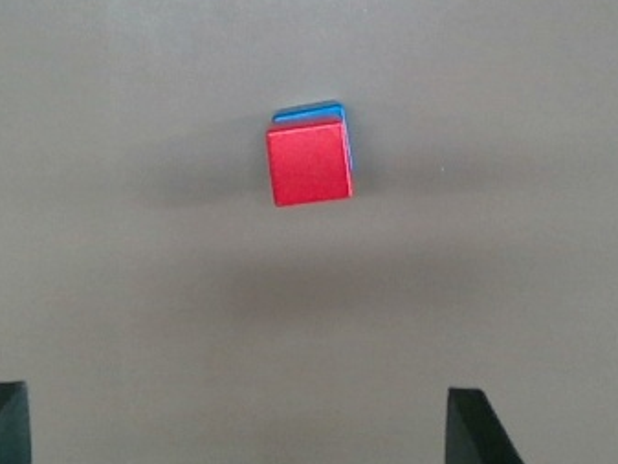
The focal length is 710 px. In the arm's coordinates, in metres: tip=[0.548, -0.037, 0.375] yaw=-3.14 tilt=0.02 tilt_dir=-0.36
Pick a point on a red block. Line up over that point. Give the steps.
Red block: at (309, 162)
Going straight down, the gripper lands at: (277, 189)
Error right in the picture ≈ 0.020 m
Error up in the picture ≈ 0.017 m
Picture right, in the arm's axes = (cos(yaw), sin(yaw)) = (cos(-3.14), sin(-3.14)) = (-1.000, -0.002)
Picture up, in the arm's axes = (-sin(yaw), cos(yaw)) = (0.002, -1.000)
Move = error right × picture right + error up × picture up = 0.020 × (-1.000, -0.002) + 0.017 × (0.002, -1.000) = (-0.020, -0.017) m
Goal = tip + move = (0.548, -0.037) + (-0.020, -0.017) = (0.528, -0.054) m
Length of the move = √((-0.020)² + (-0.017)²) = 0.026 m
Lined up before moving (within 0.02 m)? 0.026 ≥ 0.02, so no
